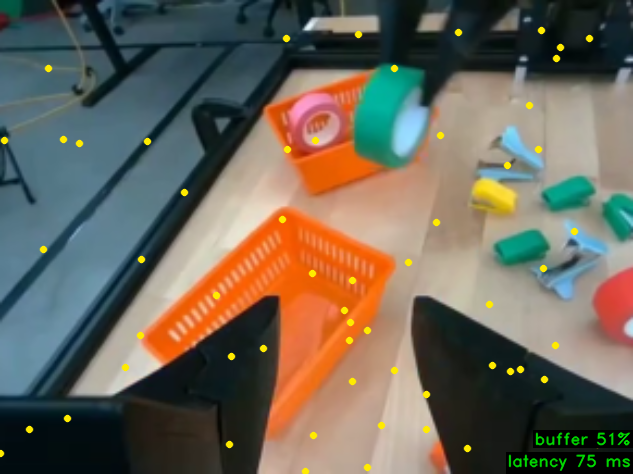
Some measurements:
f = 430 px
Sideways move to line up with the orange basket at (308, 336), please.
Left: 0.8 cm.
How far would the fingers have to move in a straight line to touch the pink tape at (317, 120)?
Around 37.8 cm.
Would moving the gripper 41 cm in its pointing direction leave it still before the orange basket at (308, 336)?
Nope.
